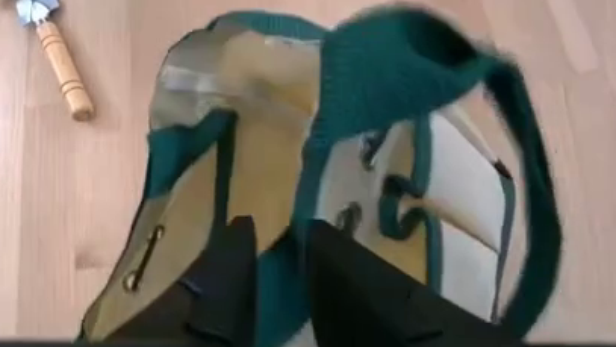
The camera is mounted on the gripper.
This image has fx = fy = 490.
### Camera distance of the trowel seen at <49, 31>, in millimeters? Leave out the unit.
355

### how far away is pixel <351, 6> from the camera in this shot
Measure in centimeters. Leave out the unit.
32.1

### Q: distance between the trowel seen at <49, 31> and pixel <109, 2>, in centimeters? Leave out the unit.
5.3

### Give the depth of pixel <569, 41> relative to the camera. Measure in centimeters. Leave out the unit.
29.0

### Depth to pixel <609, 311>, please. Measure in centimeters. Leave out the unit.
25.4

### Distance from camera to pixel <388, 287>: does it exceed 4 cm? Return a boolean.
True

